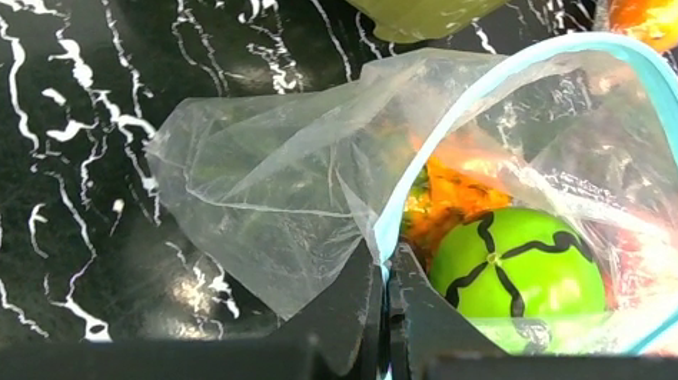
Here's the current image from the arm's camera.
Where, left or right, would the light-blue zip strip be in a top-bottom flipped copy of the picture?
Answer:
right
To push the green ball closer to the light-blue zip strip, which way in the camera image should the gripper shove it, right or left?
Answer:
right
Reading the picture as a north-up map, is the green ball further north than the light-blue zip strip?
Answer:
no
